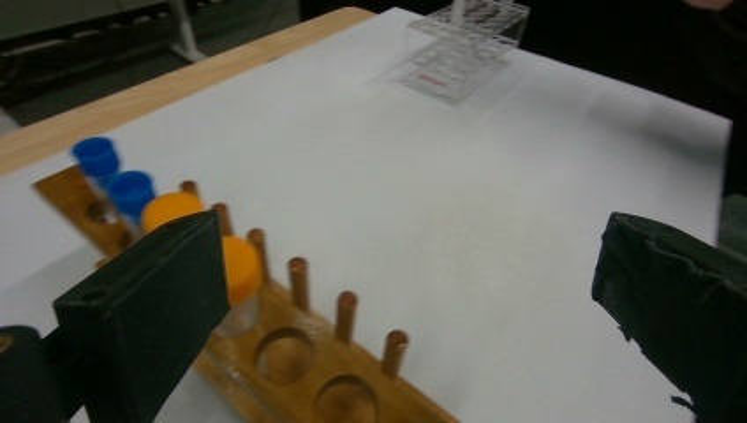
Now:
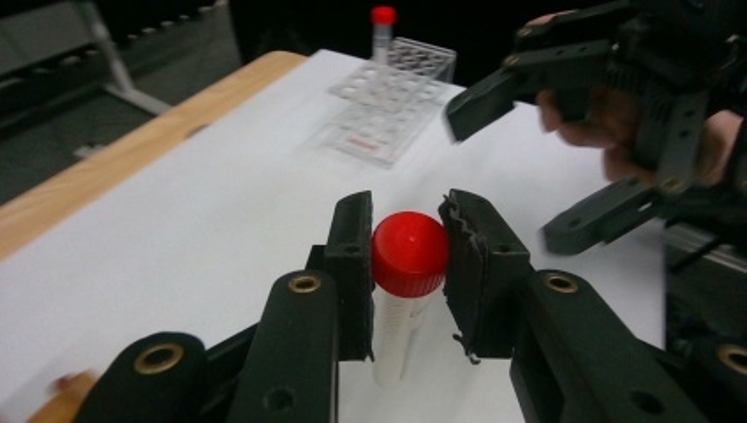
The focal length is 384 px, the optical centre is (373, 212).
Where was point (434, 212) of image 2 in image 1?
[494, 144]
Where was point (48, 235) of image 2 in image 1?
[148, 117]
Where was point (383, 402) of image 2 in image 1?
[439, 278]
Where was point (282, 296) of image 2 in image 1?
on the gripper
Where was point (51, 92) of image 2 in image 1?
[123, 46]
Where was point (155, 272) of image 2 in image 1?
[239, 155]
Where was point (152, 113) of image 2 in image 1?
hidden
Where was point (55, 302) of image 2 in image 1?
[154, 165]
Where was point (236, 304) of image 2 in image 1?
[310, 188]
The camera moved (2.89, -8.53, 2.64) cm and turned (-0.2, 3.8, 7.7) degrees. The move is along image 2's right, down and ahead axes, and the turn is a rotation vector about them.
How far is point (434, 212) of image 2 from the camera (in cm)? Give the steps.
Match in image 1: (494, 144)
Lens distortion: small
Without the rotation = (494, 144) rotated by (0.2, -3.8, -7.7) degrees = (457, 130)
Shift in y = 130 - 212 = -82 px
Pixels from centre = 130 - 212 = -82 px
Depth = (focal length * move down - pixels from centre * move ahead) / shift = (384 * (-8.53) - (-82) * 2.64) / (-82) = (-3275.52 - (-216.48)) / (-82) = -3059.04 / (-82) = 37.3 cm
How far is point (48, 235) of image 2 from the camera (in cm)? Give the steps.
Match in image 1: (148, 117)
Lens distortion: small
Without the rotation = (148, 117) rotated by (0.2, -3.8, -7.7) degrees = (101, 146)
Shift in y = 146 - 235 = -89 px
Pixels from centre = 146 - 212 = -66 px
Depth = (focal length * move down - pixels from centre * move ahead) / shift = (384 * (-8.53) - (-66) * 2.64) / (-89) = (-3275.52 - (-174.24)) / (-89) = -3101.28 / (-89) = 34.8 cm
